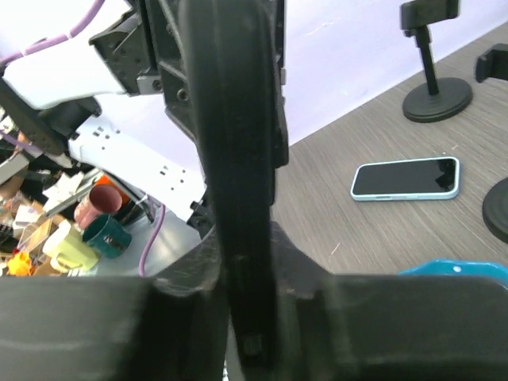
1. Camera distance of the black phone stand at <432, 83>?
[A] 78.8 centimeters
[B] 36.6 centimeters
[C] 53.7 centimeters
C
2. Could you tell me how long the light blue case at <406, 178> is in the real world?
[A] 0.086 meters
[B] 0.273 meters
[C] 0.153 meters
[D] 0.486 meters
C
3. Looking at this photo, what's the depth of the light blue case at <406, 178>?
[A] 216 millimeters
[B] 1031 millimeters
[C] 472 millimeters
C
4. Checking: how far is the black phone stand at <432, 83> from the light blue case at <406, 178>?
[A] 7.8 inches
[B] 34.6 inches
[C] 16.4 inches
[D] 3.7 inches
A
